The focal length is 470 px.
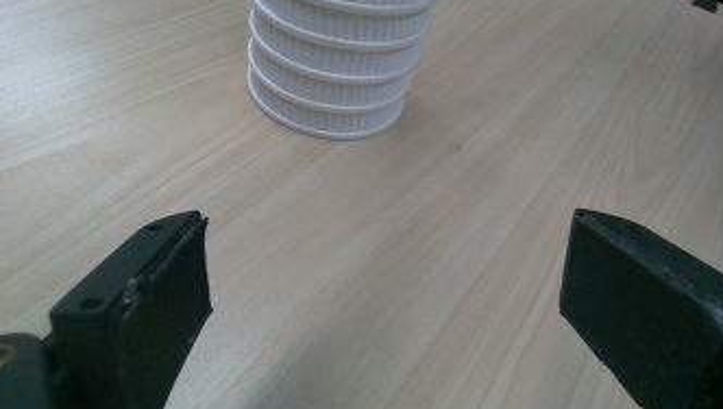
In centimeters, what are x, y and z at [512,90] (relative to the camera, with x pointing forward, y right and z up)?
(27.7, 8.7, 6.6)

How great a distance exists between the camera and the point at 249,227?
174 mm

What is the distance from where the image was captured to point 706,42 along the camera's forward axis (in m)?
0.39

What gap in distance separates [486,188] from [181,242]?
0.16 metres

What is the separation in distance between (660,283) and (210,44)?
9.16 inches

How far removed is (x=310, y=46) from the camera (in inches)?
7.17

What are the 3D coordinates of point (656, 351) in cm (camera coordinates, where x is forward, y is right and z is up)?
(7.5, 4.6, -2.3)

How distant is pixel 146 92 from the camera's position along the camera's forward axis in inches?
8.26

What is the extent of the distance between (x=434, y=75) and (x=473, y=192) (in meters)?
0.09

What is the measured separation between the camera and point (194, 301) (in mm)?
92

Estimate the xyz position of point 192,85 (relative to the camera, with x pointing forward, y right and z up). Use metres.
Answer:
(0.220, -0.080, 0.056)

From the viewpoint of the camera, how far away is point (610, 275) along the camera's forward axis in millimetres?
86

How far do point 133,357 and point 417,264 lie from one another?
125 millimetres

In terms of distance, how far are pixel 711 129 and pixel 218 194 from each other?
0.967ft

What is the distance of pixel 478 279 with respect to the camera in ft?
0.59

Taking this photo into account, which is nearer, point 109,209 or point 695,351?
point 695,351

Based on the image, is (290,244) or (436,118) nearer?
(290,244)

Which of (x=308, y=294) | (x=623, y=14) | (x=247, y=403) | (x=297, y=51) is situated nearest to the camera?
(x=247, y=403)

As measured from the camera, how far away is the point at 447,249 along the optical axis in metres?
0.19

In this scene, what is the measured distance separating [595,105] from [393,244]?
0.586ft

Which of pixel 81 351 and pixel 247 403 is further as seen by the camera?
pixel 247 403

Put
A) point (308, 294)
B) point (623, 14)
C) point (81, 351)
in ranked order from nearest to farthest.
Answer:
point (81, 351)
point (308, 294)
point (623, 14)

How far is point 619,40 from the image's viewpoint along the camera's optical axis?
0.36m
